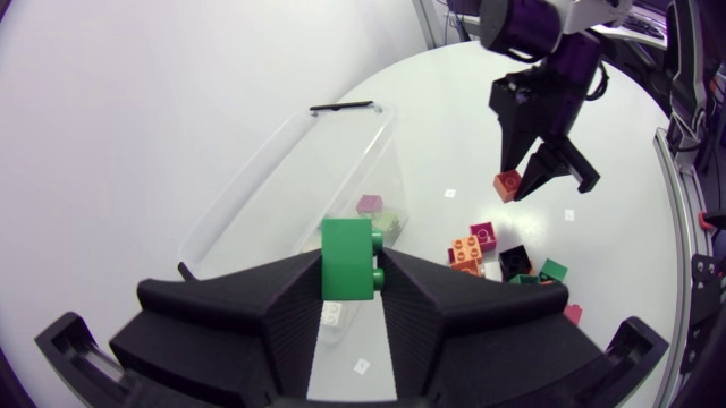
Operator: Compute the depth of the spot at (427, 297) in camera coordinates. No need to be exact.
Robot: Depth: 2 in.
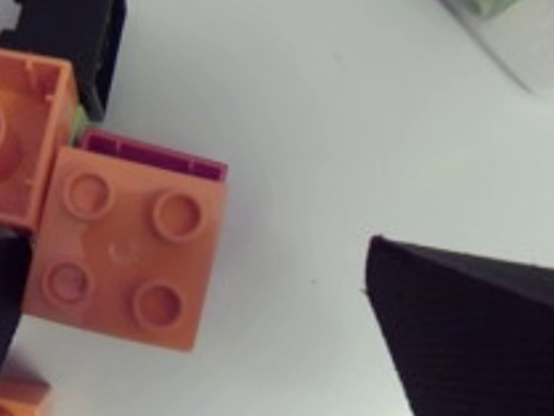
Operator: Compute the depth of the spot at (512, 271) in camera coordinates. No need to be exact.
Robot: Depth: 3 in.
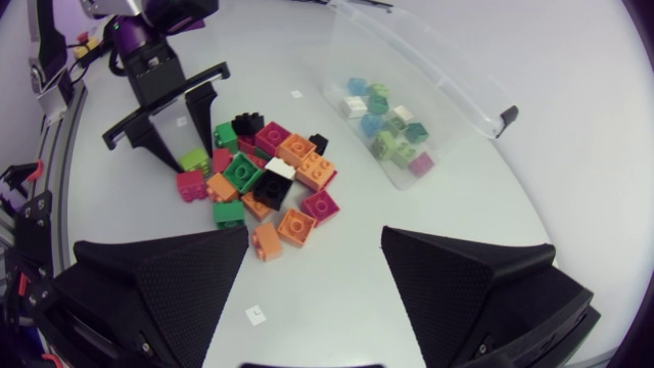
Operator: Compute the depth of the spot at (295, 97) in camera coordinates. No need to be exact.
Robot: Depth: 15 in.
